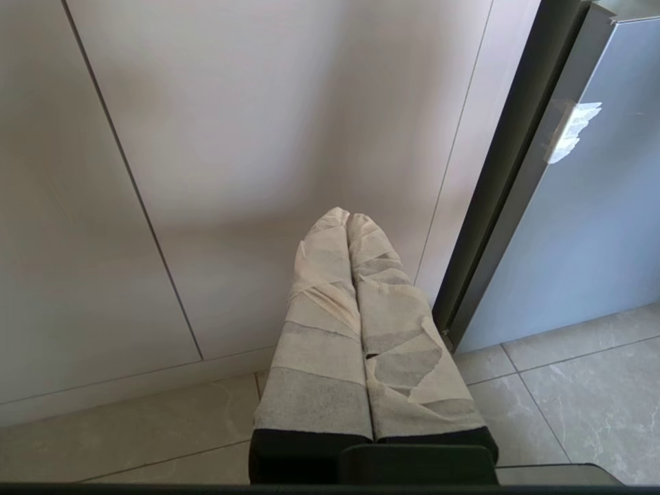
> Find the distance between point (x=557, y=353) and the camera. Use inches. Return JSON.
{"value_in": 43.3}
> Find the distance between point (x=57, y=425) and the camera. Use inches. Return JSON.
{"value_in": 36.1}
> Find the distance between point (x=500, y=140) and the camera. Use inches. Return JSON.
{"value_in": 28.4}
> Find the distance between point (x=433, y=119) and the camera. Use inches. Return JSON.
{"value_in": 24.4}
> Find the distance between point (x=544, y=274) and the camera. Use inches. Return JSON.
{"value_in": 34.7}
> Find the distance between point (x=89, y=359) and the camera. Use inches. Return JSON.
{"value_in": 31.4}
